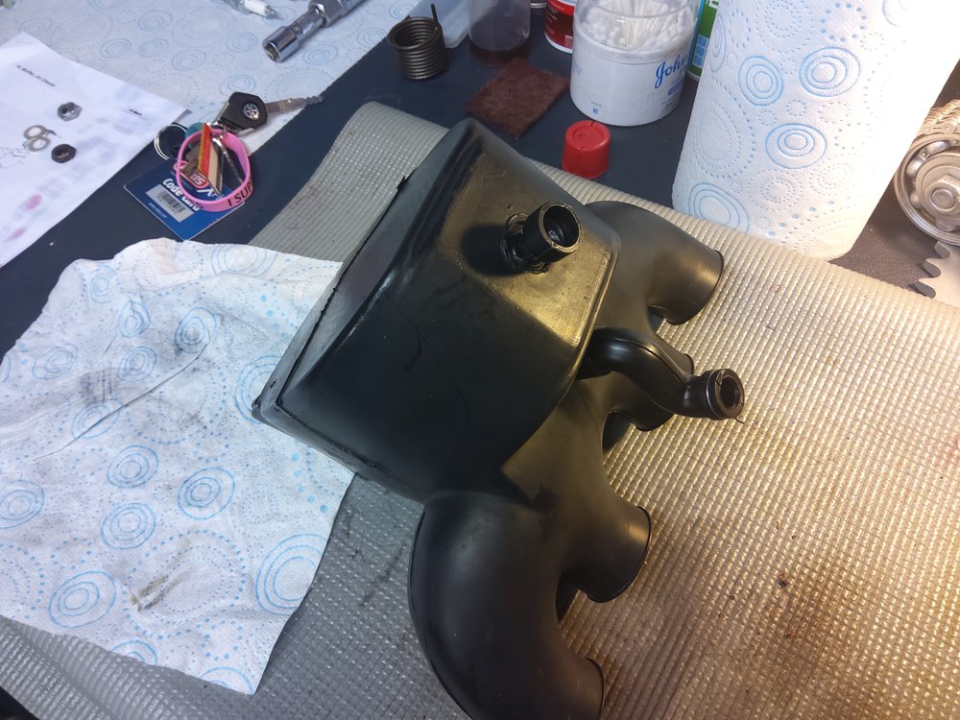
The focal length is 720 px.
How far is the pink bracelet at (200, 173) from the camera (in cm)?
55.7
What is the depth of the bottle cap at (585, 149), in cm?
56.0
